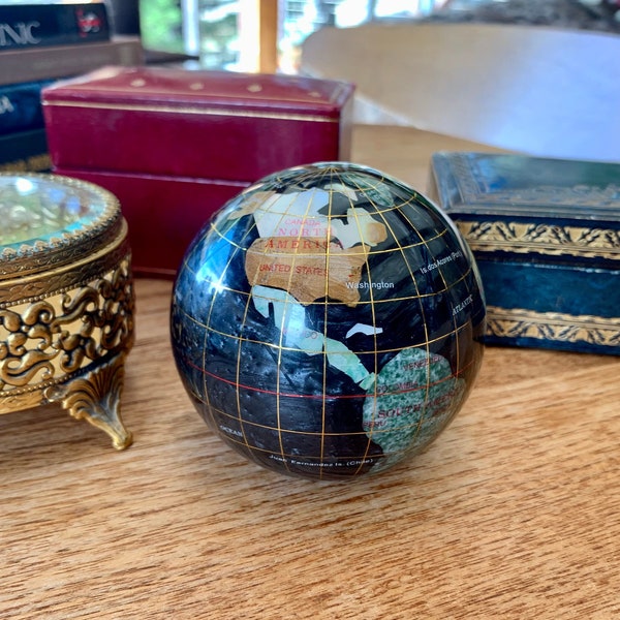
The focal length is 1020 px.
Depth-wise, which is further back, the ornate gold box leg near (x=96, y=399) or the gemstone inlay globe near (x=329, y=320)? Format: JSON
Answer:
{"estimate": "ornate gold box leg"}
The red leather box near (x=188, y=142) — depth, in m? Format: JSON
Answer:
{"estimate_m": 0.368}
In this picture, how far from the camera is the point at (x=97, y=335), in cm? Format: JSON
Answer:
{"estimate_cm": 27.6}
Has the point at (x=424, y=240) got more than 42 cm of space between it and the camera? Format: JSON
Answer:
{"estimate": false}
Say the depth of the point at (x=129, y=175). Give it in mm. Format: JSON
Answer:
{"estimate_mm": 378}
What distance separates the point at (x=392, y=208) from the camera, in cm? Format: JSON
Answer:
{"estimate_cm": 23.9}
